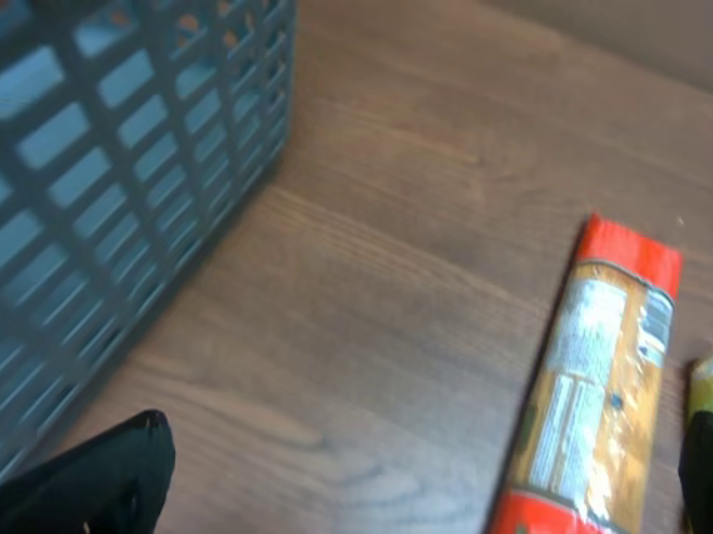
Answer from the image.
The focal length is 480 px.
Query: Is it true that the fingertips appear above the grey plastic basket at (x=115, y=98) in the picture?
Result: No
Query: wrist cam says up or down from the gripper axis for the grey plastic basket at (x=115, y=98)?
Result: Up
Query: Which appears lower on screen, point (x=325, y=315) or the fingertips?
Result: The fingertips
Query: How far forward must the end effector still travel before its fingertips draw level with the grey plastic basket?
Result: 12.3 cm
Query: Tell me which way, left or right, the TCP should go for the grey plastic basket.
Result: Left
